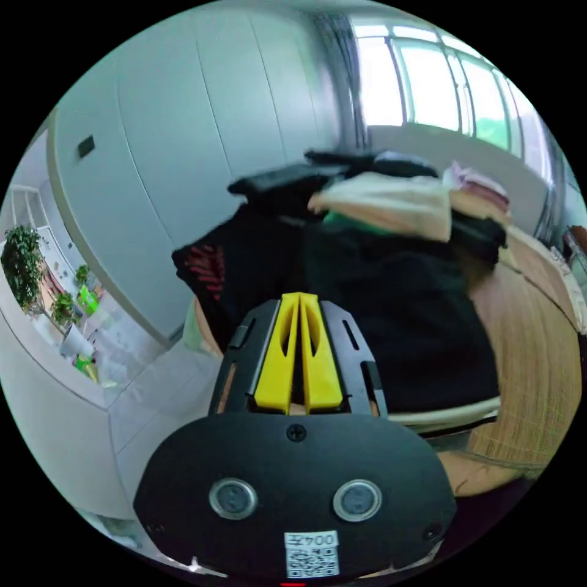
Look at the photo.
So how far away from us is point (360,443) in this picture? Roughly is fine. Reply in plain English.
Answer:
Measured from the camera, point (360,443) is 42 millimetres away.
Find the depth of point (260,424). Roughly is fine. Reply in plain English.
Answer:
The depth of point (260,424) is 48 millimetres.
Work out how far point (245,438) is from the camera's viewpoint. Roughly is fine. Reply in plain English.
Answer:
Point (245,438) appears at a camera distance of 43 millimetres.
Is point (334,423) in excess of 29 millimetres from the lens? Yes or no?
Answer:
Yes
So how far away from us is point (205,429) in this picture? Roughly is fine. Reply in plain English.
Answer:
Point (205,429) lies at roughly 44 millimetres from the camera.
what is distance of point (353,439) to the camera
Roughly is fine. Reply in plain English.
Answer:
The distance from the camera to point (353,439) is 43 millimetres.
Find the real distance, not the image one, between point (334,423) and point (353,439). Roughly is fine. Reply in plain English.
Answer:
The real-world distance between point (334,423) and point (353,439) is approximately 8 millimetres.
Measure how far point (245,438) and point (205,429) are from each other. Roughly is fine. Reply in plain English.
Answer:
The distance of point (245,438) from point (205,429) is about 15 millimetres.
